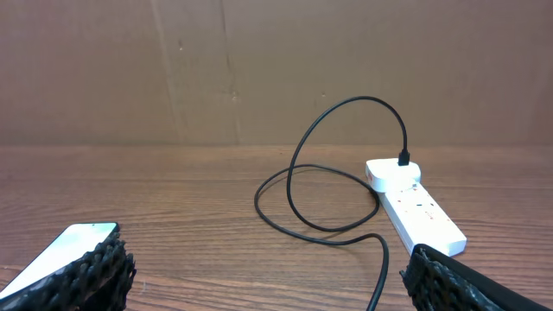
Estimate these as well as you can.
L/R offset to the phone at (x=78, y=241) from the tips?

263 millimeters left

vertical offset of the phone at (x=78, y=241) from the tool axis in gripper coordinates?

189 millimeters down

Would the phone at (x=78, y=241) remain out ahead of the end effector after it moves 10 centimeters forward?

yes

